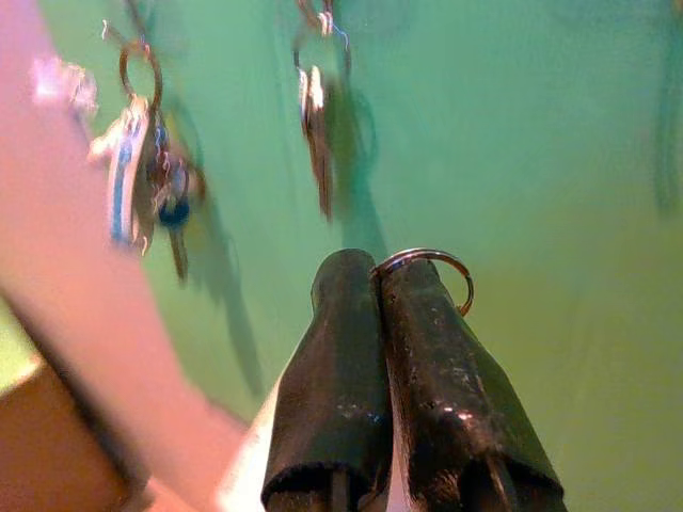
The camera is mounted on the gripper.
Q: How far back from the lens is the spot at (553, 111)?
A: Roughly 11.4 cm from the viewpoint.
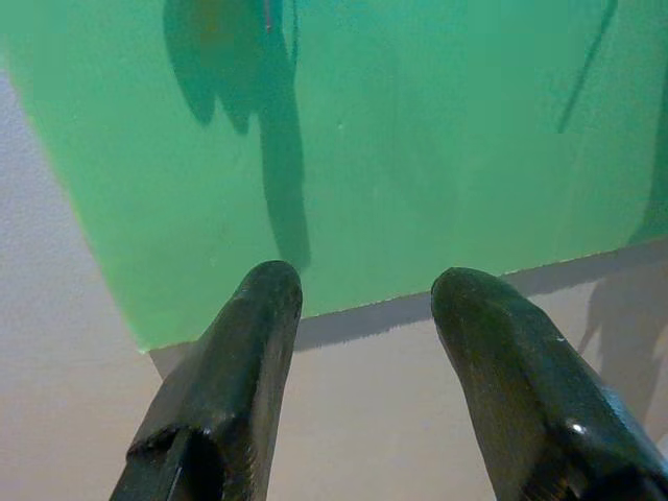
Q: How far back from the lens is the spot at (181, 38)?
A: Roughly 18.5 cm from the viewpoint.
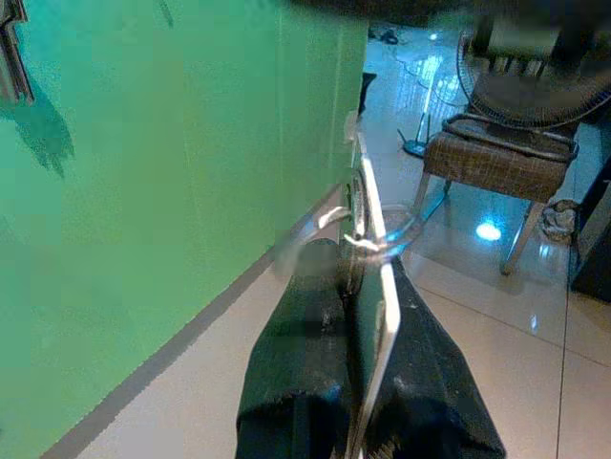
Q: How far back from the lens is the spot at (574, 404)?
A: Roughly 71.1 cm from the viewpoint.
